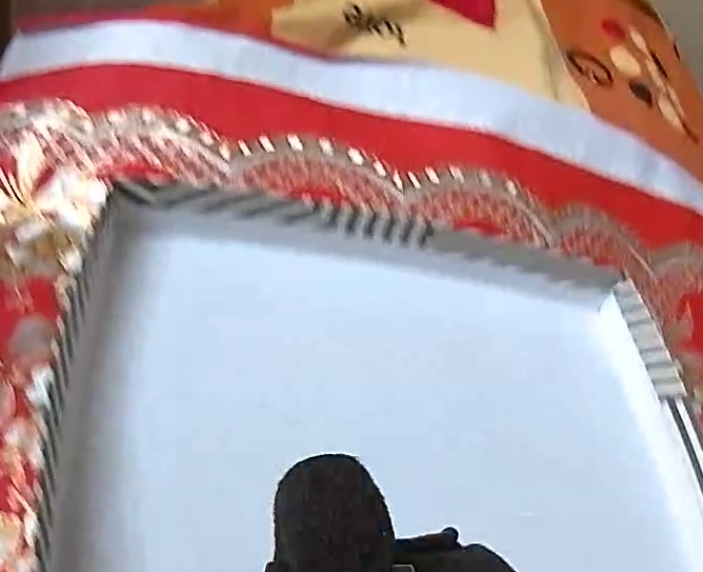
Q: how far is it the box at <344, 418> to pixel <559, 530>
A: 4.6 in or so.
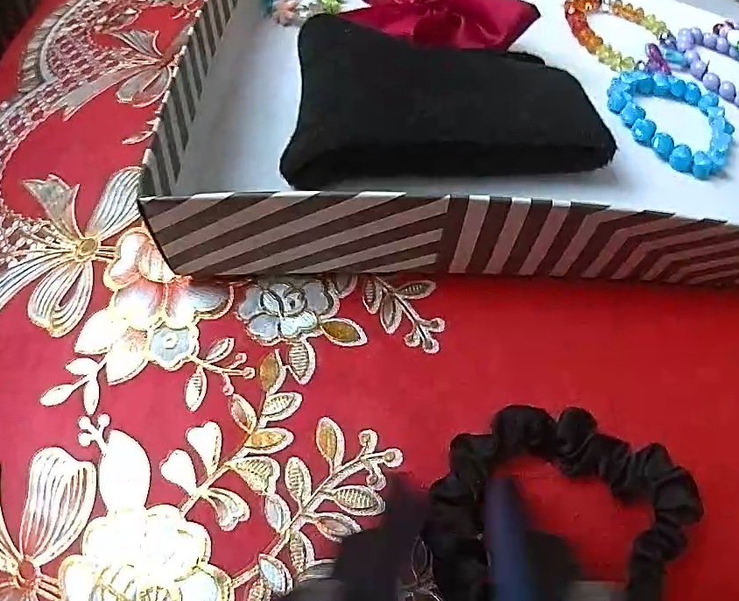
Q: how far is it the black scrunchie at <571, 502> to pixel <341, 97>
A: 5.0 in or so.
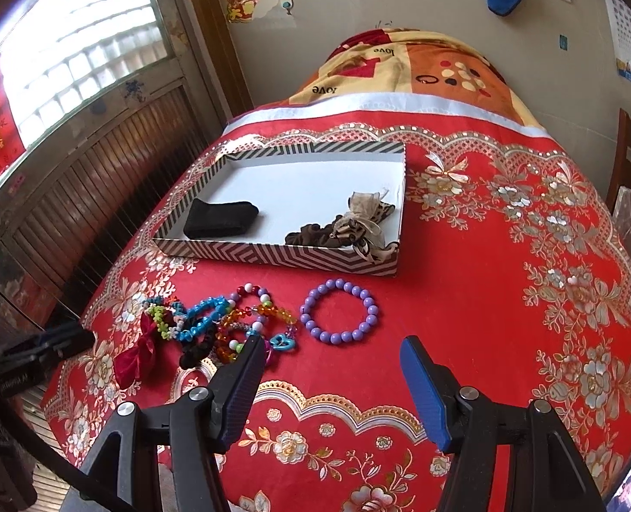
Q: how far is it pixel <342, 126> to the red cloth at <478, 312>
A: 14.7 in or so.
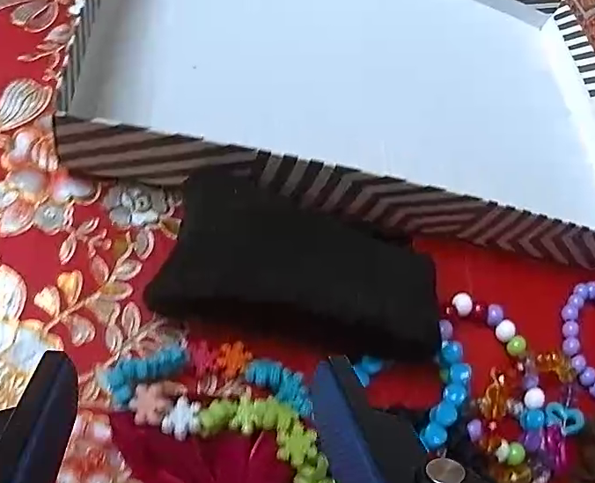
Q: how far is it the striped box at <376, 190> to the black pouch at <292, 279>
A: 2.2 in or so.
